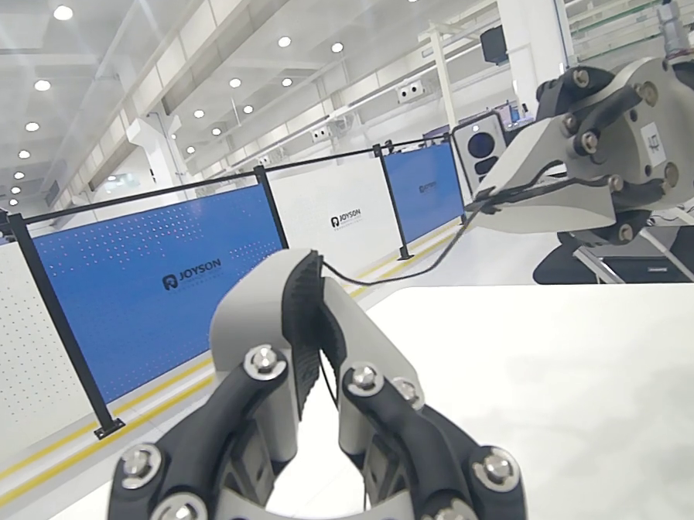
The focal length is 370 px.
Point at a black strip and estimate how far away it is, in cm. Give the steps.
Location: (108, 424)
Endpoints: (8, 220), (111, 432)
Size in pixels = sqrt((111 - 8)**2 + (432 - 220)**2) = 236 px
Actual size ~ 113.7 cm
Depth = focal length * actual size / size in pixels = 370 * 113.7 / 236 = 178.3 cm
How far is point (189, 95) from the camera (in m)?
6.01
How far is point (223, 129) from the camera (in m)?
6.44
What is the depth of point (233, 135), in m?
6.48
